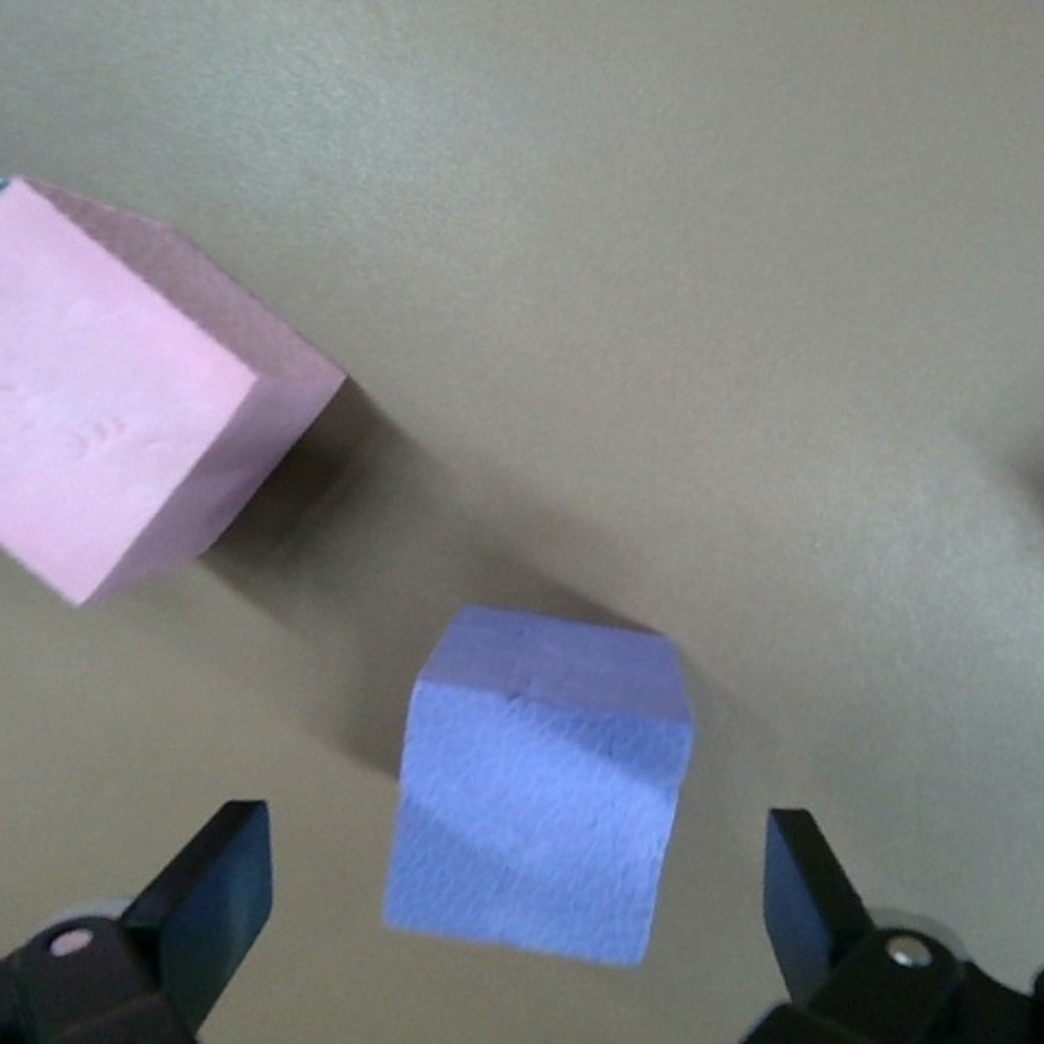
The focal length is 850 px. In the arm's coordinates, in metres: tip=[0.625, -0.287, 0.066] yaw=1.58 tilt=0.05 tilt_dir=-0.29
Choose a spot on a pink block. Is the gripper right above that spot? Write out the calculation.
Pink block: at (90, 392)
Going straight down, the gripper lands at: (524, 816)
Error right in the image ≈ -0.084 m
Error up in the image ≈ 0.091 m
Image right, in the arm's axes = (cos(yaw), sin(yaw)) = (cos(1.58), sin(1.58)) = (-0.009, 1.000)
Image up, in the arm's axes = (-sin(yaw), cos(yaw)) = (-1.000, -0.009)
Move = error right × image right + error up × image up = -0.084 × (-0.009, 1.000) + 0.091 × (-1.000, -0.009) = (-0.090, -0.085) m
Goal = tip + move = (0.625, -0.287) + (-0.090, -0.085) = (0.535, -0.372) m
Length of the move = √((-0.090)² + (-0.085)²) = 0.124 m
Lined up (within 0.02 m)? 0.124 ≥ 0.02, so no
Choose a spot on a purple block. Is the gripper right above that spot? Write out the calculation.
Purple block: at (549, 729)
Going straight down, the gripper lands at: (524, 816)
Error right in the image ≈ 0.006 m
Error up in the image ≈ 0.020 m
Image right, in the arm's axes = (cos(yaw), sin(yaw)) = (cos(1.58), sin(1.58)) = (-0.009, 1.000)
Image up, in the arm's axes = (-sin(yaw), cos(yaw)) = (-1.000, -0.009)
Move = error right × image right + error up × image up = 0.006 × (-0.009, 1.000) + 0.020 × (-1.000, -0.009) = (-0.020, 0.006) m
Goal = tip + move = (0.625, -0.287) + (-0.020, 0.006) = (0.605, -0.281) m
Length of the move = √((-0.020)² + 0.006²) = 0.021 m
Lined up (within 0.02 m)? 0.021 ≥ 0.02, so no
